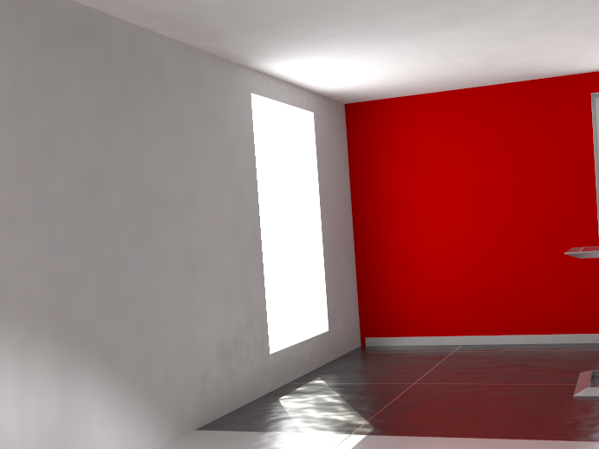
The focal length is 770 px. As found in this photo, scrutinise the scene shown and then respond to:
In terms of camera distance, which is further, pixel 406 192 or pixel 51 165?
pixel 406 192

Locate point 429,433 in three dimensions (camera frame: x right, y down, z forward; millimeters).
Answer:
(781, 1258, 4530)

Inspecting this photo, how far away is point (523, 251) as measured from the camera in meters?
7.52

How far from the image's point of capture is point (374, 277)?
814 centimetres

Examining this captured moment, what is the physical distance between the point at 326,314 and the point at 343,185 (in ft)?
4.76

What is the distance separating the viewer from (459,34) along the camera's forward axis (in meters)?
5.51

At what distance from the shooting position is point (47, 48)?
4.11 metres

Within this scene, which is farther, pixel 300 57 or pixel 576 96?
pixel 576 96

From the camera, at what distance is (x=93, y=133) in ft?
14.4

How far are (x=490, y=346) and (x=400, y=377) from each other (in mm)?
1624

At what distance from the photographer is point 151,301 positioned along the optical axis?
4.77 meters

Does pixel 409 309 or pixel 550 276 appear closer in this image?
pixel 550 276

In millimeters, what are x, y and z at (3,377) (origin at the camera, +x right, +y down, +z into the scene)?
(-1376, 716, 3653)

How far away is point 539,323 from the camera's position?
24.5 feet

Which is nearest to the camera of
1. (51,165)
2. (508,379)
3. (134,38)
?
(51,165)

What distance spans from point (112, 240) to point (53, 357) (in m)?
0.80

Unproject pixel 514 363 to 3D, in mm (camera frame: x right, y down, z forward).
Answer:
(1867, 1207, 6530)

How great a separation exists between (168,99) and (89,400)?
202 centimetres

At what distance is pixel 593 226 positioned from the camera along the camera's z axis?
725cm

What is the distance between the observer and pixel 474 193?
7.70 meters

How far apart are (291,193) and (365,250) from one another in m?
1.16

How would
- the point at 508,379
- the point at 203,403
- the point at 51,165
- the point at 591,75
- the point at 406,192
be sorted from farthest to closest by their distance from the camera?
1. the point at 406,192
2. the point at 591,75
3. the point at 508,379
4. the point at 203,403
5. the point at 51,165

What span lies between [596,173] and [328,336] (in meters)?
3.06
